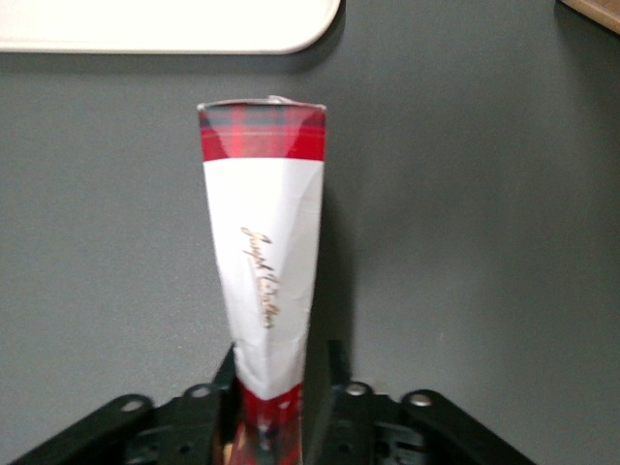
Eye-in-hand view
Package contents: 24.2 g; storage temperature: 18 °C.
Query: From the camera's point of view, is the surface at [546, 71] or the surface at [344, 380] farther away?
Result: The surface at [546, 71].
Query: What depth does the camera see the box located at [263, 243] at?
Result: 114 mm.
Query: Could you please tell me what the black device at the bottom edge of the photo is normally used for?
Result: Gripping and holding objects
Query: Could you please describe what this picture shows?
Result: A tapered package with plaid ends and gold script lettering stands between black gripper jaws over a plain grey surface, with parts of a pale object and a brown object at the top edge.
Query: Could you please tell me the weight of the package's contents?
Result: 24.2 g
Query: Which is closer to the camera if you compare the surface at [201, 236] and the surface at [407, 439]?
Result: The surface at [407, 439].
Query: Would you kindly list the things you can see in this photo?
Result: There is a white package with red plaid ends, a pair of black gripper jaws, a pale object with a rounded corner, and the corner of a brown object, all against a grey surface.
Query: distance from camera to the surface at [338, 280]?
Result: 222 mm.
